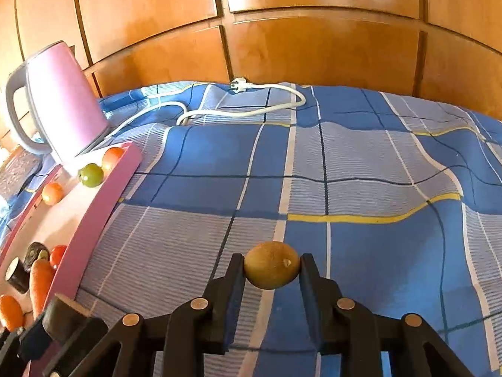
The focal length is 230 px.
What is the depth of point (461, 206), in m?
0.15
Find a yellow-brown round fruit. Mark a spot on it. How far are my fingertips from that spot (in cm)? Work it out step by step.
Where the fingertips would meet: at (273, 261), depth ≈ 12.9 cm
Yellow-brown round fruit: at (271, 264), depth ≈ 10.6 cm
Ahead = object depth − fingertip depth = 10.6 − 12.9 = -2.3 cm
Right of the fingertips ≈ -0.1 cm
Down from the fingertips ≈ -0.5 cm
Distance = √(ahead² + right² + down²) = √((-2.3)² + (-0.1)² + (-0.5)²) = 2.4 cm
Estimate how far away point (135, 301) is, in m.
0.14
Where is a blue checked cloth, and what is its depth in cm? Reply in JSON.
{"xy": [422, 205], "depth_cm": 17.5}
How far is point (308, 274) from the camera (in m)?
0.10
